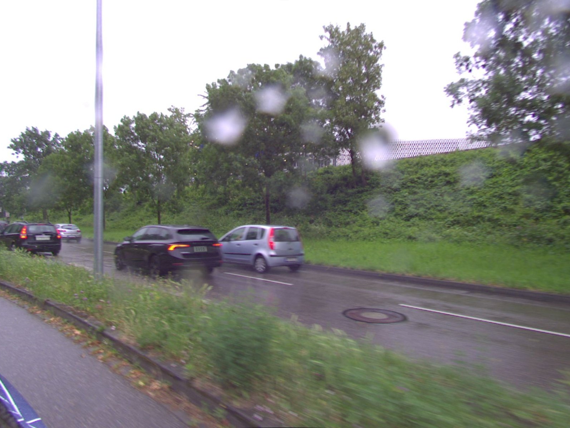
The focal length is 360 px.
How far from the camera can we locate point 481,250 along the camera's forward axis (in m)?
13.7

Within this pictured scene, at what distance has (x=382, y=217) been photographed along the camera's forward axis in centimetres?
2148

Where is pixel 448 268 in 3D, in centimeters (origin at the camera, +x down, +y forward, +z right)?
(158, 1051, 484)

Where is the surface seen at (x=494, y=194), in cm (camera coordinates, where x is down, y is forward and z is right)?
(-100, 1860, 1101)

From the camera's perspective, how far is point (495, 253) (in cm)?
1332

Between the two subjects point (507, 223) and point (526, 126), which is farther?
point (507, 223)

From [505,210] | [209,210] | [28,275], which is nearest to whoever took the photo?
[28,275]

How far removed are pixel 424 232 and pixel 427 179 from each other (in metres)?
6.50

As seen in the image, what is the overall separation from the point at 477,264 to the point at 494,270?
39.3 inches

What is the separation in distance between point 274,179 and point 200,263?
9.09 m

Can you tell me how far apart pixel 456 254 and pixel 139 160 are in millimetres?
25450

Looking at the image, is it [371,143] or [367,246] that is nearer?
[367,246]

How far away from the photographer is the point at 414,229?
16971 millimetres

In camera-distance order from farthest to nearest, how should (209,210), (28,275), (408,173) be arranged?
(209,210), (408,173), (28,275)

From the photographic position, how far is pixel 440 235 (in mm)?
17004

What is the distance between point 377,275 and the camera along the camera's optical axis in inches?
422

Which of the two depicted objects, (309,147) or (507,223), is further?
(309,147)

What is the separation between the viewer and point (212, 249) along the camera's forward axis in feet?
28.1

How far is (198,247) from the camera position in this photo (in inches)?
328

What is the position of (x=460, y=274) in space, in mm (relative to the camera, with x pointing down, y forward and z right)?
(1589, 9676, 4798)

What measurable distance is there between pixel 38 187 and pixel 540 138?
59257 millimetres

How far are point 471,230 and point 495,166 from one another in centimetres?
597

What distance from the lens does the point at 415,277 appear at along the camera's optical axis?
9.89 metres
